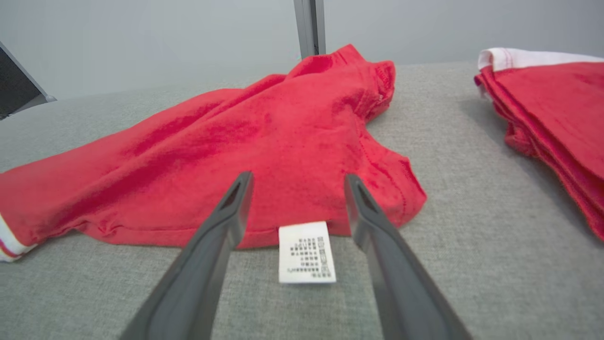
Width across the label seen at 307,252, please. In centimeters, please. A rough figure will do. Digits only.
Answer:
3
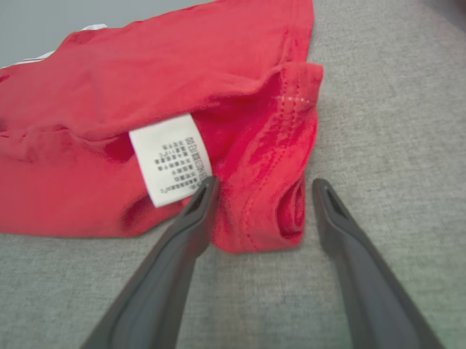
Width across the care label seen at 170,158, please. In centimeters, please. A rough figure will do. Digits only.
Answer:
3
